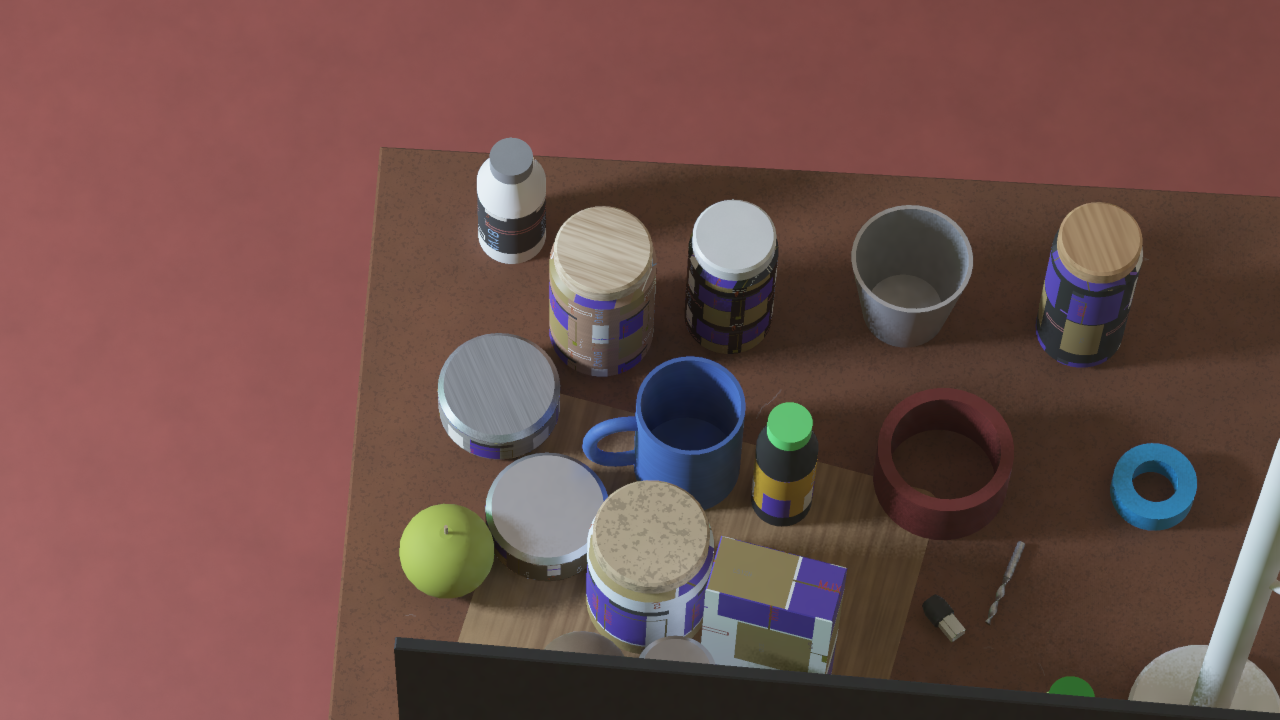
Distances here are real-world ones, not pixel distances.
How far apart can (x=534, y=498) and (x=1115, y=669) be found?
41.3cm

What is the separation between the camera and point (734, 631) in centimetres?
291.9

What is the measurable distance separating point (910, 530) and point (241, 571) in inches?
36.72

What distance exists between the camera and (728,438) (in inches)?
119.01

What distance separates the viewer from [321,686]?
3.811 m

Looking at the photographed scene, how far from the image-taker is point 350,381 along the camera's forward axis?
3.942 m

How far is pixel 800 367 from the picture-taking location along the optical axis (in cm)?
315.3

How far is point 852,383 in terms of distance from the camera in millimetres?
3148

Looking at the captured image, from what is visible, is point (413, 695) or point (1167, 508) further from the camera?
point (1167, 508)

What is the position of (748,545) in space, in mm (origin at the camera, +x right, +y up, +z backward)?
(70, -120, -2887)

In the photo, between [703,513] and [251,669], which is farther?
[251,669]

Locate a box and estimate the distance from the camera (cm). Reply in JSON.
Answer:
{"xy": [772, 609], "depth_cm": 287.2}

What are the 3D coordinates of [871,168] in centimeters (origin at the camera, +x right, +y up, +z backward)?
(20.9, 17.3, -404.9)

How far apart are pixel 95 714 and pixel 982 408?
1030mm

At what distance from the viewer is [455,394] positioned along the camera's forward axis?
309.8cm

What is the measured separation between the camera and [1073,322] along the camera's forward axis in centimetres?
309.4

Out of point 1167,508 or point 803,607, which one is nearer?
point 803,607

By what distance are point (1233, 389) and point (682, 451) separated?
41.3 cm
